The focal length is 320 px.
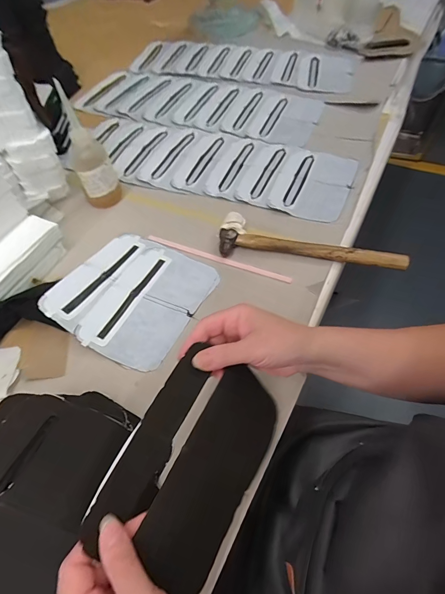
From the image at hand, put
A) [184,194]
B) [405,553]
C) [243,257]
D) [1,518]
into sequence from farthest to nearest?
[184,194] → [243,257] → [1,518] → [405,553]

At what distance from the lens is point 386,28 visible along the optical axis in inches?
36.89

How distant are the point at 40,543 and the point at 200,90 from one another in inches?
37.13

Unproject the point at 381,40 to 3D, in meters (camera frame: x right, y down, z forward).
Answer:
(0.419, -0.657, 0.928)

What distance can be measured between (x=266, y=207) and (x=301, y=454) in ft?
1.390

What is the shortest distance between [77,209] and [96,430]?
44.7 cm

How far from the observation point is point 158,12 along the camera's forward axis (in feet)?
3.957

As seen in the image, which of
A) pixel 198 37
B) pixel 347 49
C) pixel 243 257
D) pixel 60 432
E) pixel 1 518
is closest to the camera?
pixel 1 518

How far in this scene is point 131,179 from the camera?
0.664 meters

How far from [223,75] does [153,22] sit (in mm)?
548

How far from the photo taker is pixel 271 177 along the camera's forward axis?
628 mm

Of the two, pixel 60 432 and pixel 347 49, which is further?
pixel 347 49

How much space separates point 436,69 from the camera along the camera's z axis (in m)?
1.604

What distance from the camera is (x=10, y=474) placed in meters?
0.275

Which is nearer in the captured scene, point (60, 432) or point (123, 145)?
point (60, 432)

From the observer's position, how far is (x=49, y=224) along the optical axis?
522 millimetres

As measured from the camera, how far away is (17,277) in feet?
1.593

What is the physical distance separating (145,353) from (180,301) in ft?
0.300

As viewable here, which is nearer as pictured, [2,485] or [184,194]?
[2,485]

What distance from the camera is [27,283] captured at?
0.497 metres

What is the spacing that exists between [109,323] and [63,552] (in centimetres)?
27.4

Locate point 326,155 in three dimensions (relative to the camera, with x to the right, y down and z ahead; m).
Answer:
(0.201, -0.264, 0.654)

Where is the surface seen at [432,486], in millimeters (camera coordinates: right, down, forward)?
(168, 152, 234)
